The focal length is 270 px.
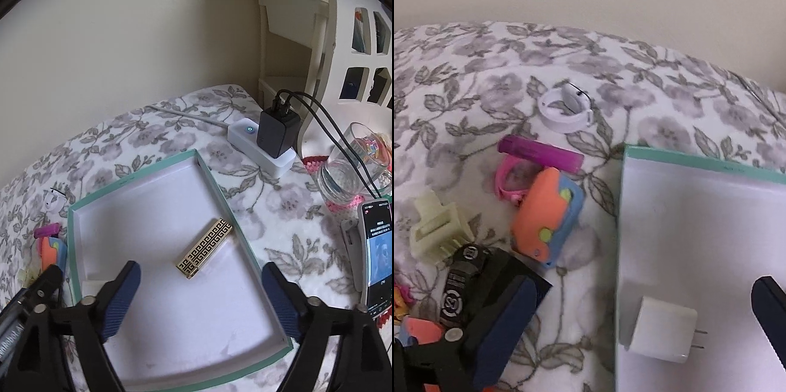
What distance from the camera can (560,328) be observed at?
7.15 inches

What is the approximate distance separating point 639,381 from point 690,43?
18.57 inches

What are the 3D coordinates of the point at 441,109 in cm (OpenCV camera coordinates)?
(-19.0, -10.6, 28.5)

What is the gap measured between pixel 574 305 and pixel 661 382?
0.090 m

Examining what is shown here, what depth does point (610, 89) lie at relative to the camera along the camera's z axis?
1.012 feet

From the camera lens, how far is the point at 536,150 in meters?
0.227

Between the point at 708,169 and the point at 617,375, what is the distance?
20.1 cm

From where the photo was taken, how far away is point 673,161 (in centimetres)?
23.9

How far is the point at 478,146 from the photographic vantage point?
25.9cm

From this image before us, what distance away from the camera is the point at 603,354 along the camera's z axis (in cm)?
17.3

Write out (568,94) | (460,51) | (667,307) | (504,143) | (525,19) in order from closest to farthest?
(667,307) < (504,143) < (568,94) < (460,51) < (525,19)

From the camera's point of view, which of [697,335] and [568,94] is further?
[568,94]

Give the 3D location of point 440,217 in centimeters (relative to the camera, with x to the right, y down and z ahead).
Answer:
(-12.4, 1.6, 19.3)

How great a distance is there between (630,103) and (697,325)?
24.8 cm

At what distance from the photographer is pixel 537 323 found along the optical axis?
0.182 meters

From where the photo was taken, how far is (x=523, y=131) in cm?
27.2

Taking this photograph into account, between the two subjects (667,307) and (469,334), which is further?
(667,307)

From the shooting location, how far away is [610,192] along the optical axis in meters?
0.242

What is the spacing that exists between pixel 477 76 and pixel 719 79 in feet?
1.184

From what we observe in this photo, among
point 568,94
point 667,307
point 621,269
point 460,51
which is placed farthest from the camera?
point 460,51

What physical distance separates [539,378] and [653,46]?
459 mm

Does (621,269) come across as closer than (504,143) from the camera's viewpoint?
Yes

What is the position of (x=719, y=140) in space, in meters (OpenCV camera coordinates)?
(0.153, -0.068, 0.287)
